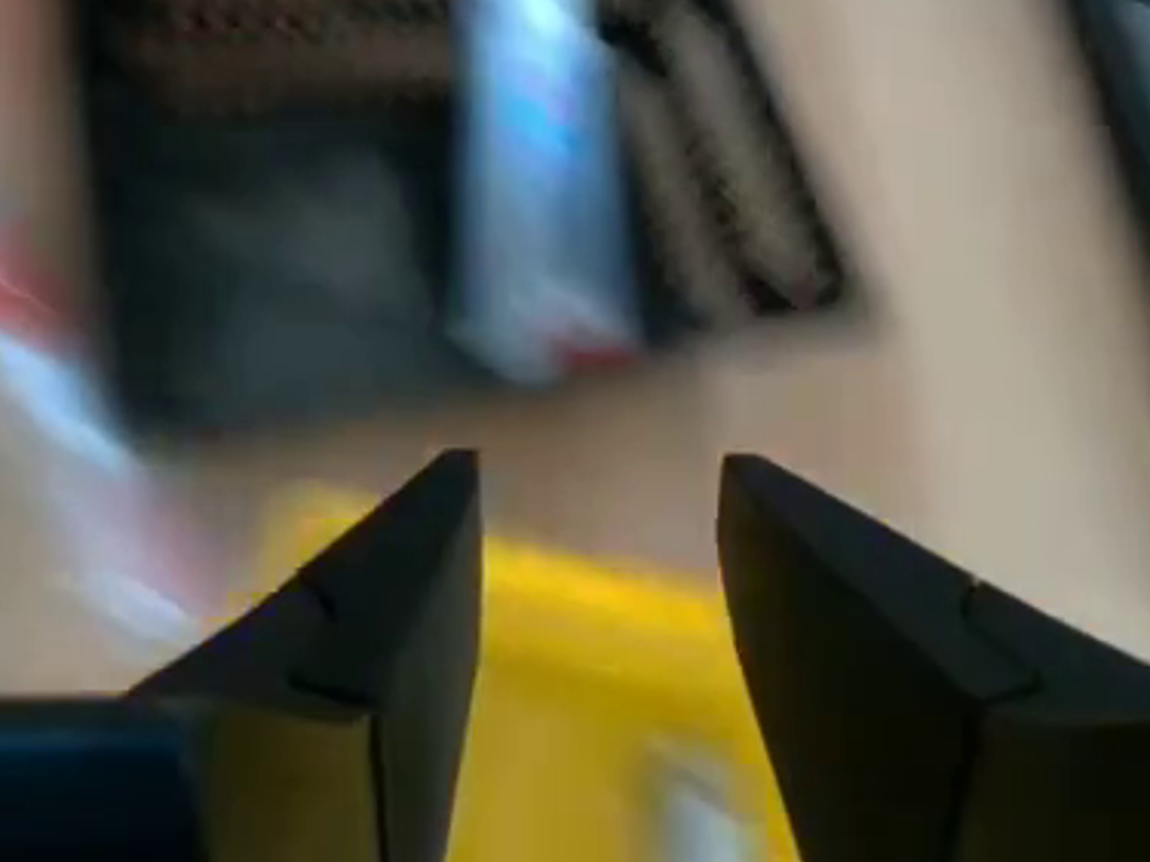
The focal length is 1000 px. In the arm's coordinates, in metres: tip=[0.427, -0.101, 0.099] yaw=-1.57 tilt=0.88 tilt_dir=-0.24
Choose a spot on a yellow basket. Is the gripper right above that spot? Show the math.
Yellow basket: pixel (553, 707)
Spot straight below the gripper: (413, 659)
Gap right in the picture ≈ 0.030 m
Gap up in the picture ≈ -0.008 m
Picture right, in the arm's axes = (cos(yaw), sin(yaw)) = (cos(-1.57), sin(-1.57)) = (0.001, -1.000)
Picture up, in the arm's axes = (-sin(yaw), cos(yaw)) = (1.000, 0.001)
Move = gap right × picture right + gap up × picture up = 0.030 × (0.001, -1.000) + (-0.008) × (1.000, 0.001) = (-0.008, -0.030) m
Goal = tip + move = (0.427, -0.101) + (-0.008, -0.030) = (0.419, -0.131) m
Distance to move = √((-0.008)² + (-0.030)²) = 0.031 m
Lined up (within 0.02 m)? 0.031 ≥ 0.02, so no
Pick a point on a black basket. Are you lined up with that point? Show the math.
Black basket: pixel (433, 151)
Spot straight below the gripper: (413, 659)
Gap right in the picture ≈ -0.002 m
Gap up in the picture ≈ 0.125 m
Picture right, in the arm's axes = (cos(yaw), sin(yaw)) = (cos(-1.57), sin(-1.57)) = (0.001, -1.000)
Picture up, in the arm's axes = (-sin(yaw), cos(yaw)) = (1.000, 0.001)
Move = gap right × picture right + gap up × picture up = -0.002 × (0.001, -1.000) + 0.125 × (1.000, 0.001) = (0.125, 0.002) m
Goal = tip + move = (0.427, -0.101) + (0.125, 0.002) = (0.552, -0.099) m
Distance to move = √(0.125² + 0.002²) = 0.125 m
Lined up (within 0.02 m)? 0.125 ≥ 0.02, so no
